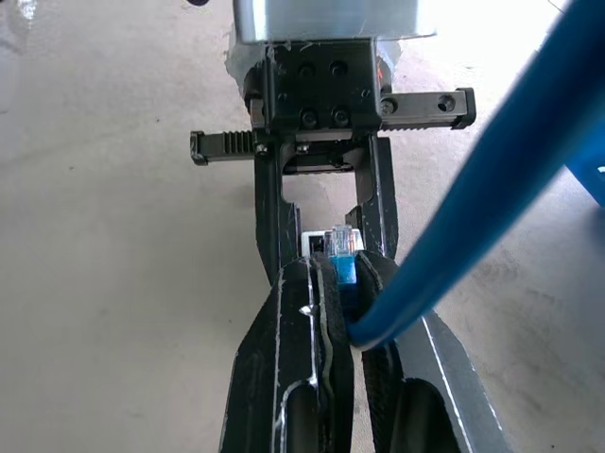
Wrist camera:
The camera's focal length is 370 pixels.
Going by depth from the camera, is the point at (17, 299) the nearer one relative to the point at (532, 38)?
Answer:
yep
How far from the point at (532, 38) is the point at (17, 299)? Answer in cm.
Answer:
30.4 centimeters
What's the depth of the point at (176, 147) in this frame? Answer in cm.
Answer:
20.4 centimeters
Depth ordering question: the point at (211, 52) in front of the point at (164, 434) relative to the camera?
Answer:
nope
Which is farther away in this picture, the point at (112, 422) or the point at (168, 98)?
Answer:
the point at (168, 98)
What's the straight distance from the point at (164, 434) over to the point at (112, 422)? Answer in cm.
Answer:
2.0 centimeters
